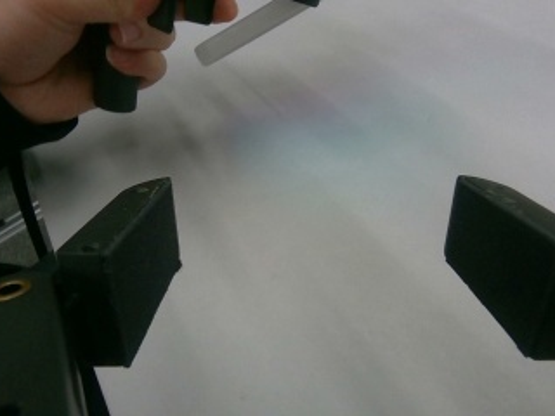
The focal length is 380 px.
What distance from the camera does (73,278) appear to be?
0.069 meters

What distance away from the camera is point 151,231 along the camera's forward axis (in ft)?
0.283

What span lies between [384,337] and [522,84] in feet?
0.629

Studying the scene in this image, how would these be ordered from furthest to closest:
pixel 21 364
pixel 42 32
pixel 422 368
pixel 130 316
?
pixel 42 32 → pixel 422 368 → pixel 130 316 → pixel 21 364

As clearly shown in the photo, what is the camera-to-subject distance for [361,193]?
0.221 meters

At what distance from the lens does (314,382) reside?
16.9 cm

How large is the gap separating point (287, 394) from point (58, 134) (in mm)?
222

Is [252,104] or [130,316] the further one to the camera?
[252,104]

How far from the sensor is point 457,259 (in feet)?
0.323

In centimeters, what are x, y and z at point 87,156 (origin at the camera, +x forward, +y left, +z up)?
(29.4, 14.7, 4.0)

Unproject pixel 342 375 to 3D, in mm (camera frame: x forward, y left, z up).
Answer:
(168, -29, -75)

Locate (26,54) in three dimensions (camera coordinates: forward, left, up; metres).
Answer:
(0.202, 0.133, 0.082)

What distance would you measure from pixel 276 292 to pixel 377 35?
22.9cm

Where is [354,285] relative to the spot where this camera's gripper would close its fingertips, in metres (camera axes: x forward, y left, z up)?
(0.078, -0.028, -0.033)

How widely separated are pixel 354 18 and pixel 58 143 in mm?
272

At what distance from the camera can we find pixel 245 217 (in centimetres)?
23.0

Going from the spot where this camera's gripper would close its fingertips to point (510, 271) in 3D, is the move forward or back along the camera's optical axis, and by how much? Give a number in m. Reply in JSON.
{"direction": "back", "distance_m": 0.033}

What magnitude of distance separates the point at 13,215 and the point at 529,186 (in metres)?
1.385

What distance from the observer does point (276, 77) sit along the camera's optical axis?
302 mm

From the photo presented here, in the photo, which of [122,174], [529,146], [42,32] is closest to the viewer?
[42,32]

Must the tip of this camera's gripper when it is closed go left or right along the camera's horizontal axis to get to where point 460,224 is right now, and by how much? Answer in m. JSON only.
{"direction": "right", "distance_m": 0.036}

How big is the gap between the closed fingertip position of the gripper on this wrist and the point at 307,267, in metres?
0.093

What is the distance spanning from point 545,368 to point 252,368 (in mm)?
125

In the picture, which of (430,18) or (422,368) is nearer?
(422,368)

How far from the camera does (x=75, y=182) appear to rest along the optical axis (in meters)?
0.280

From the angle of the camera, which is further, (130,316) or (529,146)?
(529,146)

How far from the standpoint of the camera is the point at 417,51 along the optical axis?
0.283 metres
